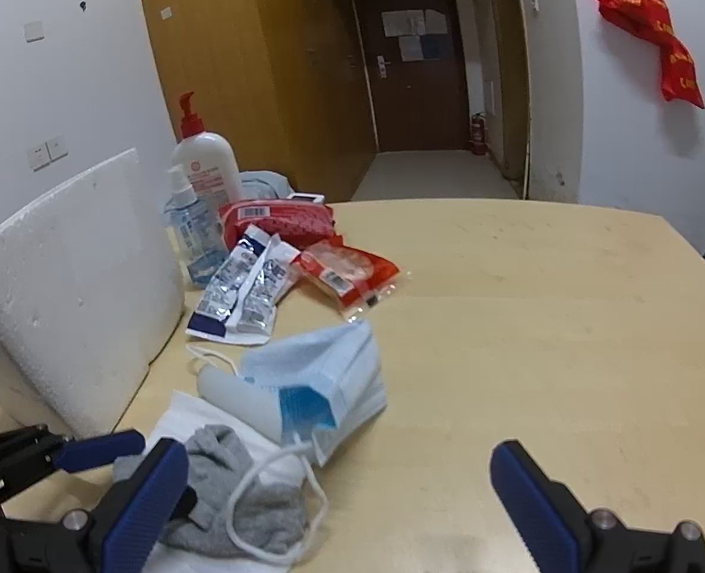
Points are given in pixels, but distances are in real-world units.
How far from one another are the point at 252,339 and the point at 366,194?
2.633m

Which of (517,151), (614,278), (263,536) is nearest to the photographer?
(263,536)

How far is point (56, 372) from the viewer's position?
16.5 centimetres

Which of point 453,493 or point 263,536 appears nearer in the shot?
point 263,536

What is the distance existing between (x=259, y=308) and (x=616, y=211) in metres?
0.470

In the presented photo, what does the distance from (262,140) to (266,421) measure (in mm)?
1616

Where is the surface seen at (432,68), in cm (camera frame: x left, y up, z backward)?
(-85.1, 233.9, -329.6)

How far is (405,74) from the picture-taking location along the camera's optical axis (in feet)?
11.147

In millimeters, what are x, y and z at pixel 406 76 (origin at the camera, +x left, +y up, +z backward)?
(-586, 2268, -3408)

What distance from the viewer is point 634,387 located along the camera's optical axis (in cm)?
17.8

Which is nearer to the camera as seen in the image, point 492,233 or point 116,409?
point 116,409

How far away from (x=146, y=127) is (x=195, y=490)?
5.769 feet

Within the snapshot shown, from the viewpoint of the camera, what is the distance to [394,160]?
3562mm

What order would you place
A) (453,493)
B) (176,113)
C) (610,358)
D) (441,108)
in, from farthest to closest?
(441,108)
(176,113)
(610,358)
(453,493)

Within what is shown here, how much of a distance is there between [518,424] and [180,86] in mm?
1900

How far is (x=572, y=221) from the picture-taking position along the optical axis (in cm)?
37.9

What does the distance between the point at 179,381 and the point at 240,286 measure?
0.317 ft

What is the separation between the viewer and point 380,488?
0.521 feet

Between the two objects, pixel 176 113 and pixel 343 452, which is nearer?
pixel 343 452

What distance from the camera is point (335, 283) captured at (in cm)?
28.5

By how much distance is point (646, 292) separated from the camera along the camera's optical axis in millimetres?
253

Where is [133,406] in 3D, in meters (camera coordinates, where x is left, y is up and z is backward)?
(0.165, -0.086, -0.227)

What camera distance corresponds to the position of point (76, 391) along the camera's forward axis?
0.180m
